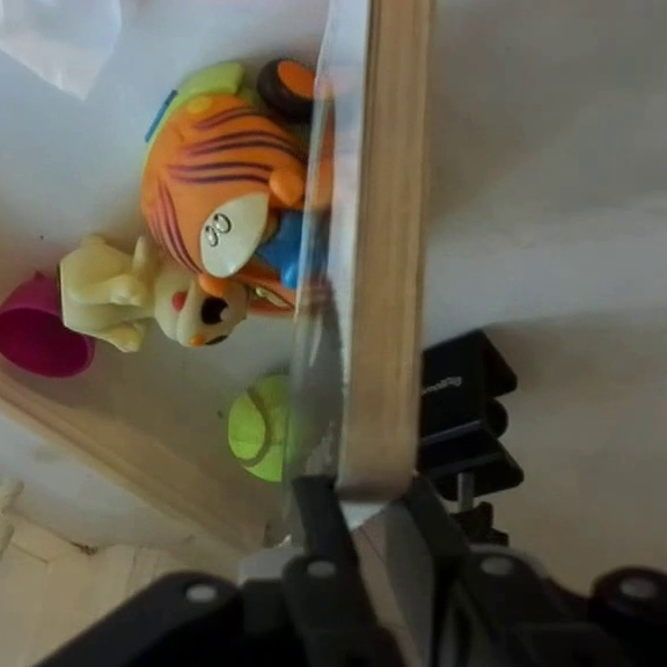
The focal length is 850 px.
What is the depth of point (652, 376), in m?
0.47
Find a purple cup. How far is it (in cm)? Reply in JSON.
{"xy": [36, 343], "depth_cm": 49.5}
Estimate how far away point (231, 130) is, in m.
0.34
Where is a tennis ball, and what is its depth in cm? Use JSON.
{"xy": [262, 407], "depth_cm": 49.0}
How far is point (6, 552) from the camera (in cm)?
54.8
